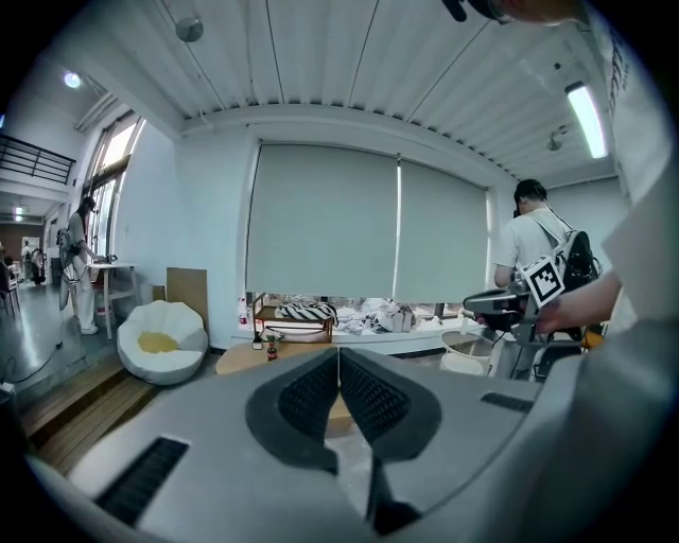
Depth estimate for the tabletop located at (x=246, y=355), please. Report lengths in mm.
995 millimeters
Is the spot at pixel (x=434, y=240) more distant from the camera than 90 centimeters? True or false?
true
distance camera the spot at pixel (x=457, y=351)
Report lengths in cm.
120.1 centimeters
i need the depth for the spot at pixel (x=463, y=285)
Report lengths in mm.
2067 millimeters
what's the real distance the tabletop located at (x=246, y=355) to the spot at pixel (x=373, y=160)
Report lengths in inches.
93.3 inches
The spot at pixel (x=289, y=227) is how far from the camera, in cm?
167.5 centimeters
